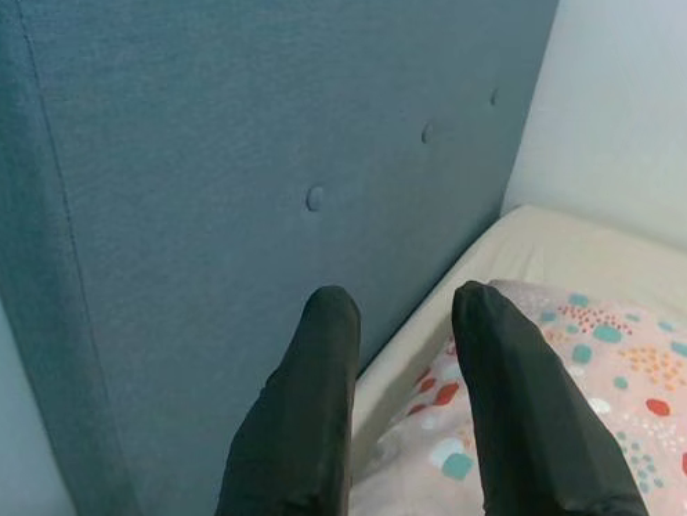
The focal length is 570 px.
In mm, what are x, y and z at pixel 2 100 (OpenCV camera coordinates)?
(-149, -69, 245)

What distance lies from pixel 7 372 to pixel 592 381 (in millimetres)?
464

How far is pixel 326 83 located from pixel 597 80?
0.642 metres

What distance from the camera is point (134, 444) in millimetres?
394

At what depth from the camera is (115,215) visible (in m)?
0.301

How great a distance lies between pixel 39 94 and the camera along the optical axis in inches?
9.65

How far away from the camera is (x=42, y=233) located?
0.280m

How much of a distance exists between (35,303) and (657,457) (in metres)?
0.450

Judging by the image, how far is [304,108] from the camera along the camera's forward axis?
1.335ft

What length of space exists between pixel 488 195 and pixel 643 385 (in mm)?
501

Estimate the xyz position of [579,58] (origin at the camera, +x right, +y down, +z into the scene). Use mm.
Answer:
(374, -316, 886)

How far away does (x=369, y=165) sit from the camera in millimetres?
530

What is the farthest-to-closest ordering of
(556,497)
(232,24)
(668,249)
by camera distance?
(668,249) > (232,24) > (556,497)

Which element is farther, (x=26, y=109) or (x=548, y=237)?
(x=548, y=237)

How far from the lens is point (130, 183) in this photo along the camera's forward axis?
0.301 metres

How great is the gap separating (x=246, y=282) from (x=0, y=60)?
0.229 meters

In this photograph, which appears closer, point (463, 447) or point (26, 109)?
point (26, 109)

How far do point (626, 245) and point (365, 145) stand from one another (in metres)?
0.628

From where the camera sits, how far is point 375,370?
70.2cm

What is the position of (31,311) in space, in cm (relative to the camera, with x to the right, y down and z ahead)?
(-18.4, 3.2, 33.3)

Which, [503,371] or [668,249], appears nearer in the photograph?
[503,371]

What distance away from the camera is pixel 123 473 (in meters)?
0.400

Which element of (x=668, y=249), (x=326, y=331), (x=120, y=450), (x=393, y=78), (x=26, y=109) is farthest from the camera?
(x=668, y=249)
